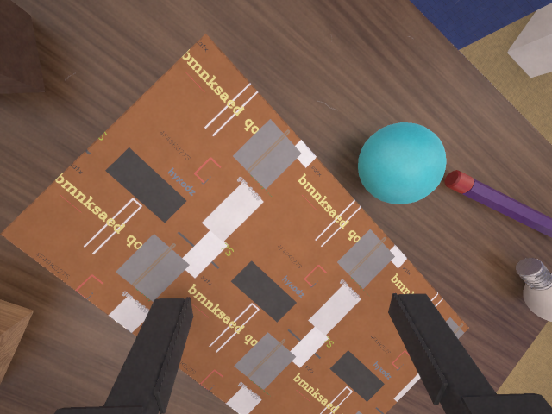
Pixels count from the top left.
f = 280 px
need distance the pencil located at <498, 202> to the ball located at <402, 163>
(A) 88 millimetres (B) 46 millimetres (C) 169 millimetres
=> (A)
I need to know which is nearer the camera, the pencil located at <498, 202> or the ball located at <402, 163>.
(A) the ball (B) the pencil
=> (A)
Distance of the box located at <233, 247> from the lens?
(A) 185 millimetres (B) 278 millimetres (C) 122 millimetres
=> (C)
